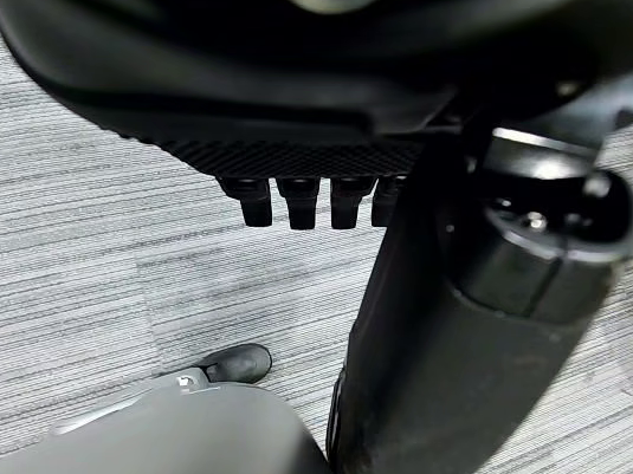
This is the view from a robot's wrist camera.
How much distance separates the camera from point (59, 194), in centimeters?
58.2 cm
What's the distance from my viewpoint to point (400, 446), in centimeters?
7.1 cm
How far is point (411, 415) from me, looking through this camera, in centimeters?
6.6 cm
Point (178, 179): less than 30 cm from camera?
no
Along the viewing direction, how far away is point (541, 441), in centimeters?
67.4 cm
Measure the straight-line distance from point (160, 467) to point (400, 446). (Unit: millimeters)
64 mm
